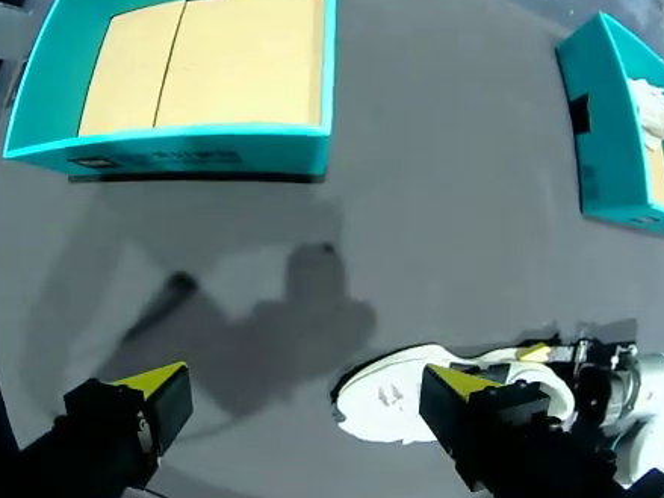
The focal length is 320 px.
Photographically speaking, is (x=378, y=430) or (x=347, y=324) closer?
(x=378, y=430)

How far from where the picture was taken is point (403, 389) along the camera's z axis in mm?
317

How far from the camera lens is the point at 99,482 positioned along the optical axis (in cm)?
4.0

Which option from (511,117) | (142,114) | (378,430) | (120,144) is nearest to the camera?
(120,144)

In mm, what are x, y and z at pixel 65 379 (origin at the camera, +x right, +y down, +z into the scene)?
(-422, 206, 346)

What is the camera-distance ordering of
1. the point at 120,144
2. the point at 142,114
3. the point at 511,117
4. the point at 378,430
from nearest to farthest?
the point at 120,144, the point at 378,430, the point at 142,114, the point at 511,117

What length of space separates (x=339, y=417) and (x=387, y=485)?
179mm

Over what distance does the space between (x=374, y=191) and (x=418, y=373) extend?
0.212 meters

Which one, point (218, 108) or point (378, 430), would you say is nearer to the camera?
point (378, 430)

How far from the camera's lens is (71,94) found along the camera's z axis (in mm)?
302

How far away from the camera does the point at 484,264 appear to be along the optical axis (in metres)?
0.375

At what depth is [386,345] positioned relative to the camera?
0.371m

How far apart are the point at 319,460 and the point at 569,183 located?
540 mm

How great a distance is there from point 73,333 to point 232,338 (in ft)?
0.860

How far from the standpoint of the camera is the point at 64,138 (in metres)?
0.309

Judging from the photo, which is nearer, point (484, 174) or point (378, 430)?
point (378, 430)

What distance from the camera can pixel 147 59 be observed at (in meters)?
0.339

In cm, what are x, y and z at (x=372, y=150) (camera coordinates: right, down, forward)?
(4.8, -11.6, 36.4)

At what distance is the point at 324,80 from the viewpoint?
22.2cm

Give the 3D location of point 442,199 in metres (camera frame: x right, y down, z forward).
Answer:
(0.134, -0.061, 0.370)

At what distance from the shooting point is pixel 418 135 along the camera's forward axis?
1.202 ft

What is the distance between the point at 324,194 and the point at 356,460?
1.173 feet

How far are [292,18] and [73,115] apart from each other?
1.118ft
